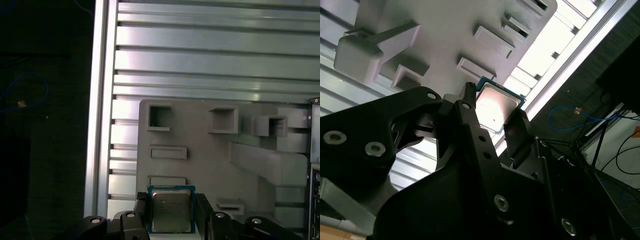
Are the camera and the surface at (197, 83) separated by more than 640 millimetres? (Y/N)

N

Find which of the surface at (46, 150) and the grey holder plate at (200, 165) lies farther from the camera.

surface at (46, 150)

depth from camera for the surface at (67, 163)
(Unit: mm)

1163

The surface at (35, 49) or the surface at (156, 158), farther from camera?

surface at (35, 49)

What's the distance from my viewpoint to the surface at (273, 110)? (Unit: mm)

312

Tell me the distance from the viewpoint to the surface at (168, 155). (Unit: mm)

299

